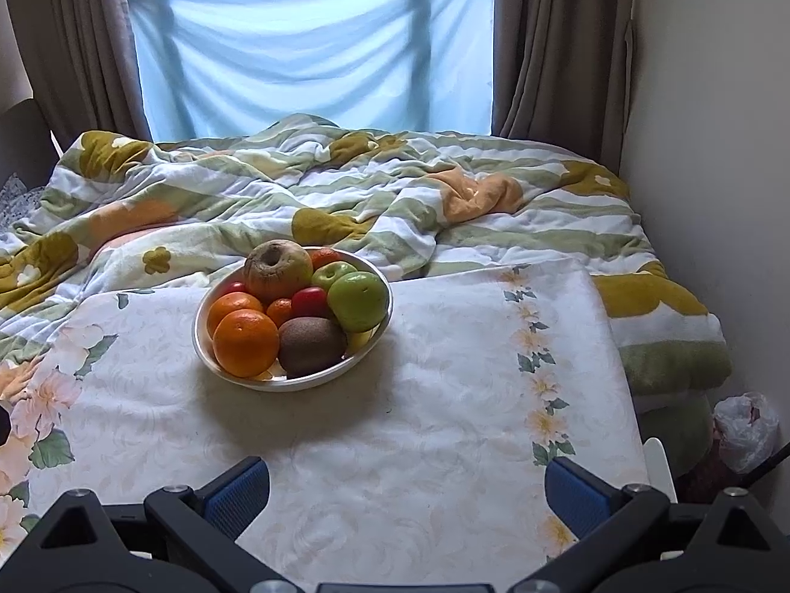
What's the actual width across the wrinkled brown apple? Around 0.069 meters
How broad is the kiwi? Around 0.059 meters
So how far away from us is the kiwi in this picture? Around 0.381 meters
what is distance between the kiwi at pixel [312, 342] and the wrinkled brown apple at pixel [278, 269] Around 0.093 meters
